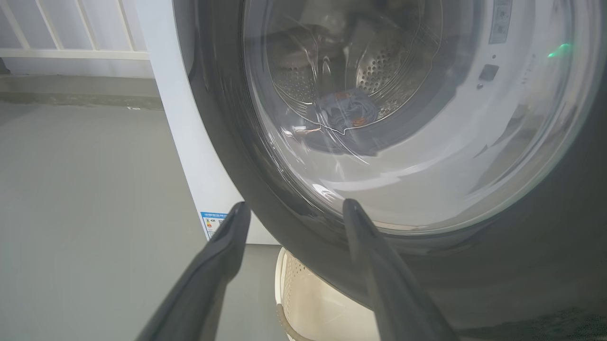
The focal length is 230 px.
### How far into the scene is the spot at pixel (139, 312), counting from the camera?
about 42 centimeters

### Which lies at a shorter distance from the camera: the spot at pixel (190, 33) or the spot at pixel (125, 39)?
the spot at pixel (190, 33)

### Give me the depth of the spot at pixel (78, 39).
about 104 centimeters

### Next, the distance between the spot at pixel (207, 226) and the spot at pixel (193, 26).
about 42 centimeters

